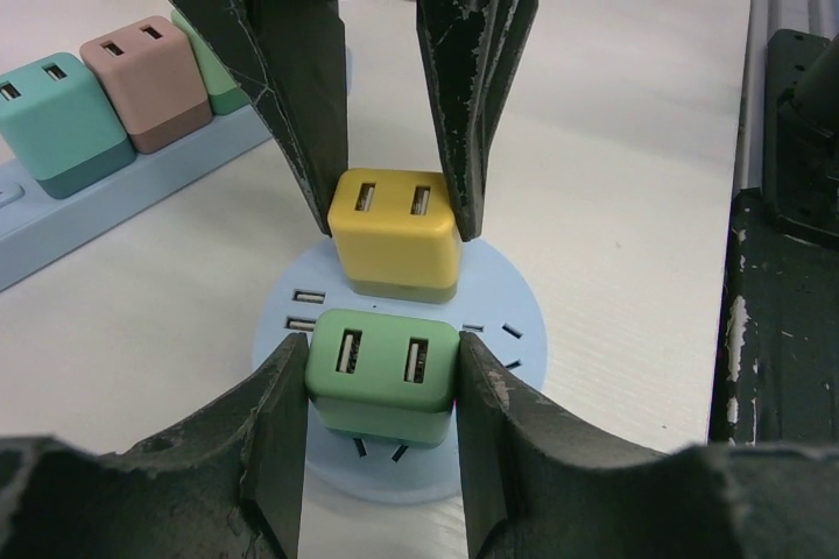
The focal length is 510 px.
Input: Which way should I jog the tool to line it up with the blue disc at column 492, row 309, left or right? Use a full sentence.
Output: From the hand's current position, the blue disc at column 492, row 309 is to the right.
Input: how far in front of the tool tip is the blue disc at column 492, row 309, along the approach
Use a full sentence.
Output: The remaining forward travel before the fingers are even with the blue disc at column 492, row 309 is 3.1 cm.
Input: Give the straight-line distance between the plug at column 46, row 107 and the tool tip. Use a full sentence.
Output: The gap between the jaw tips and the plug at column 46, row 107 is about 16.0 cm.
